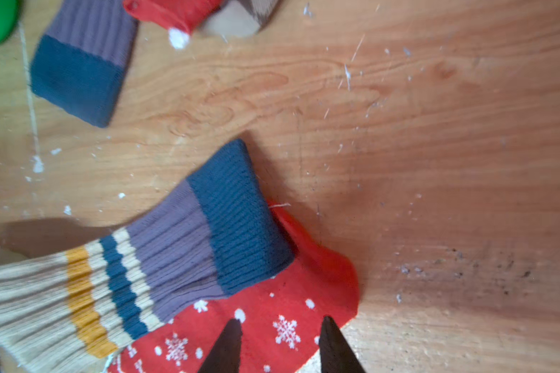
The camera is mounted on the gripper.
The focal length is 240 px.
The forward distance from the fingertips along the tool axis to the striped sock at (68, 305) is 4.9 cm.
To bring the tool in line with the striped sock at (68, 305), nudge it left.
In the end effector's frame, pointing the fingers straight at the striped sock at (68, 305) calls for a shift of 14.3 cm left and 4.6 cm down.
